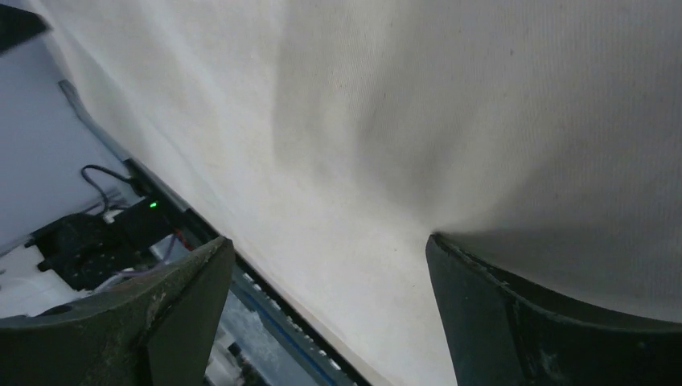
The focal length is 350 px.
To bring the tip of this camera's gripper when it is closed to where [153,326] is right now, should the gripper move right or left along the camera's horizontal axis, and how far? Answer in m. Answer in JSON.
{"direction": "left", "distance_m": 0.041}

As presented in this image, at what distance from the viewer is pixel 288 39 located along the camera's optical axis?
13.8cm

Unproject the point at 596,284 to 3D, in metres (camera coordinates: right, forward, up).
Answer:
(0.079, 0.106, -0.027)

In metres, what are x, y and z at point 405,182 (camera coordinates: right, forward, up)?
(0.026, 0.138, 0.005)

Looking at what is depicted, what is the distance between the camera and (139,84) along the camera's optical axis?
0.949 ft

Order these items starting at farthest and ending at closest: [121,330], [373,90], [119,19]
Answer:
[119,19], [373,90], [121,330]

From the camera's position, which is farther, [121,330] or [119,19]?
[119,19]

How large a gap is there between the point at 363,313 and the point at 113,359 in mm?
187

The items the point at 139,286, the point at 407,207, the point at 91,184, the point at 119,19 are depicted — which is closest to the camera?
the point at 139,286

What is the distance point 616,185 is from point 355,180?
0.315 feet

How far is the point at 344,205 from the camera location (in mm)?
178

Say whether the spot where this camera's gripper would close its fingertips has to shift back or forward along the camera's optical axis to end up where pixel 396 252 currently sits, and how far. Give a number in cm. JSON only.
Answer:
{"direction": "forward", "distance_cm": 2.0}

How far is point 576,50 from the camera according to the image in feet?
0.252

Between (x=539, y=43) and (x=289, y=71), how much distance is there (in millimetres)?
97

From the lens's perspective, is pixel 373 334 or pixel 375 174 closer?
pixel 375 174

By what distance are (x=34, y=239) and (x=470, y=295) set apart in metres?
0.513

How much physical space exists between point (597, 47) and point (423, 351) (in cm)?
18.5

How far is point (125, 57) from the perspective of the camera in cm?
27.4

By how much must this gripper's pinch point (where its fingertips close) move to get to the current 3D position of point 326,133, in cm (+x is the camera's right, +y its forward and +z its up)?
(-0.3, 0.6, 4.8)

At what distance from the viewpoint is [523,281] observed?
0.314 feet

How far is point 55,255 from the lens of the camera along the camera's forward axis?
1.326 ft

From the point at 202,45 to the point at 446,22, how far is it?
0.464ft

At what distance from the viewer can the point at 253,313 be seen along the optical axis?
19.25 inches

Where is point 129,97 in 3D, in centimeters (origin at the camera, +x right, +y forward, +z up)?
(-20.2, 32.7, 9.3)

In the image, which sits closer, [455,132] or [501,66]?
[501,66]

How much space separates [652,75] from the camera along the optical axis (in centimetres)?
7.1

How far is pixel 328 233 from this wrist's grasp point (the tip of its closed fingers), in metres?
0.058
